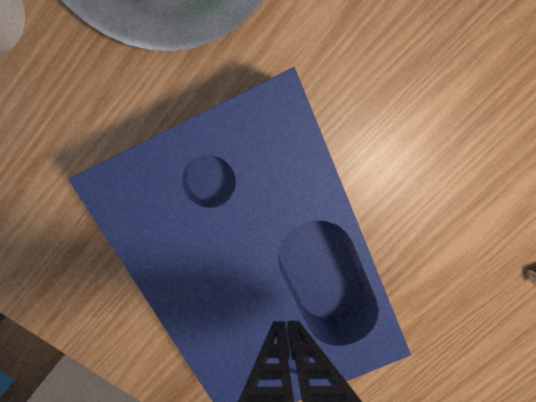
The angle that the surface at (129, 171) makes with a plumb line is 90 deg.
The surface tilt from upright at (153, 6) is 63 deg.
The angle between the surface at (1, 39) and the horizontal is 80 deg.
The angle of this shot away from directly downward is 14 deg.
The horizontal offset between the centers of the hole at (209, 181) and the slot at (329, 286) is 95 millimetres.
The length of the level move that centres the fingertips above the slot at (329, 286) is 30 millimetres.
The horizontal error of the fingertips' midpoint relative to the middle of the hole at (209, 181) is 79 millimetres.
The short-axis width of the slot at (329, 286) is 46 millimetres.
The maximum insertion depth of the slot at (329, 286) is 30 millimetres.
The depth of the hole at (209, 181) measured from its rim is 13 millimetres.
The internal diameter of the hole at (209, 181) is 29 millimetres.
